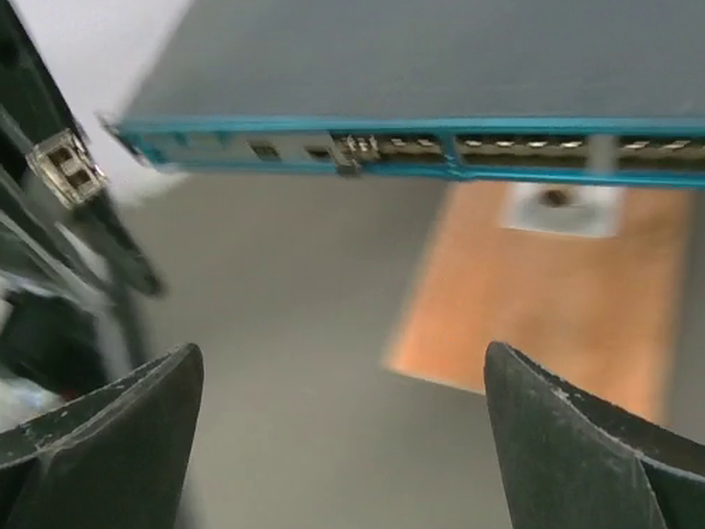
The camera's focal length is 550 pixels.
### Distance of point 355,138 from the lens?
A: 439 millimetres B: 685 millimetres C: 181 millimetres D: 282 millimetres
D: 282 millimetres

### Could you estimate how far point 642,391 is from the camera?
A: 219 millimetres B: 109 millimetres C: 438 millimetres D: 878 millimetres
C: 438 millimetres

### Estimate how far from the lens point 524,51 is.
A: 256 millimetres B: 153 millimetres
A: 256 millimetres

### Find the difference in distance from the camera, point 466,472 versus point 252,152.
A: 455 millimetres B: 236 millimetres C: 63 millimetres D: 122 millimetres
D: 122 millimetres

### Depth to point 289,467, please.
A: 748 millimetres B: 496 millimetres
B: 496 millimetres

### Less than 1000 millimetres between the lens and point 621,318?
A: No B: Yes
B: Yes

